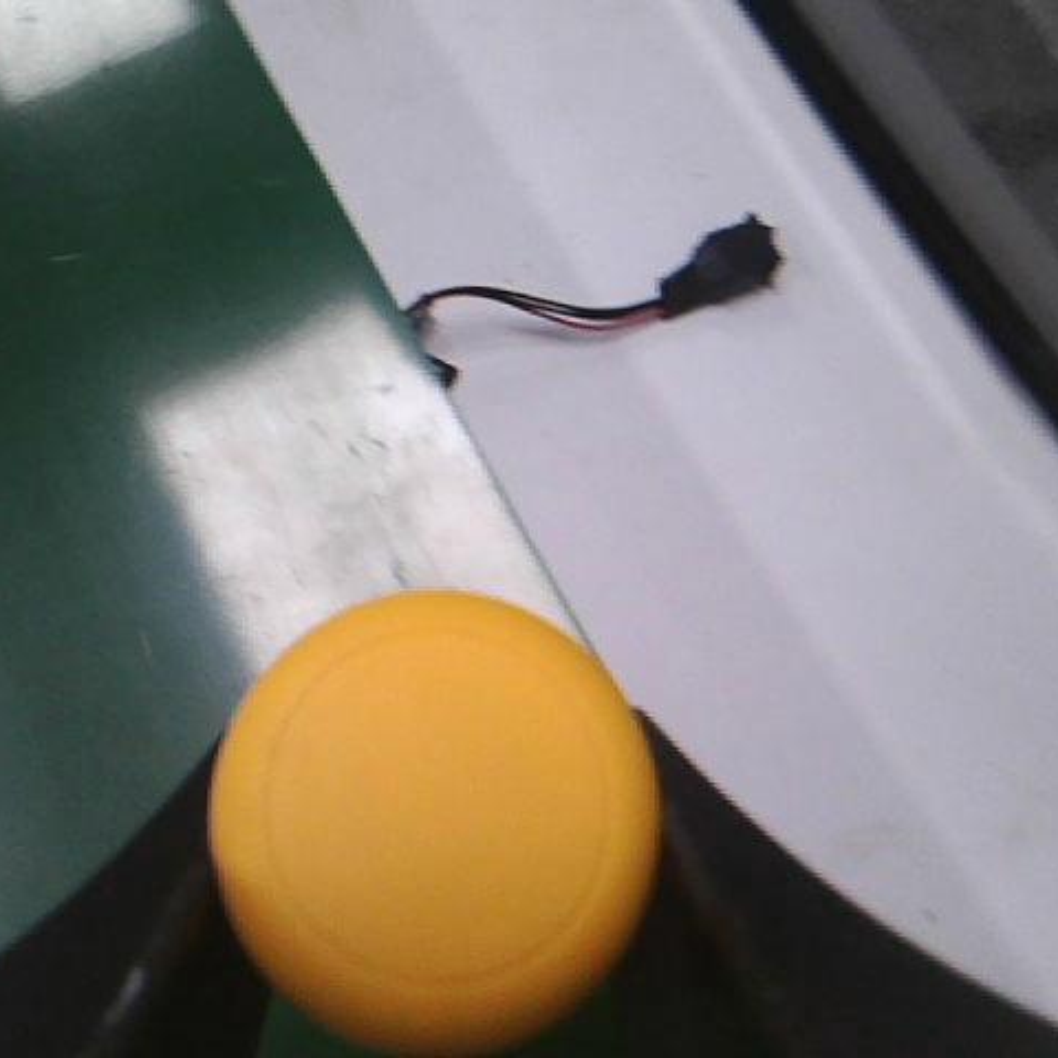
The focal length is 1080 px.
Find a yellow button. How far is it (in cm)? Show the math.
Location: (437, 799)
Edge pixels: (309, 1011), (561, 633)
Size in pixels = √((561 - 309)² + (1011 - 633)²) = 454 px
Physical size ≈ 3.6 cm
Distance from the camera = focal length · physical size / size in pixels = 1080 · 3.6 / 454 = 8.6 cm
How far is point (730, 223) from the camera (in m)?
0.356
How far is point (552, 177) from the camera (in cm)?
36.2
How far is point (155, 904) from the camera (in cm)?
7.8
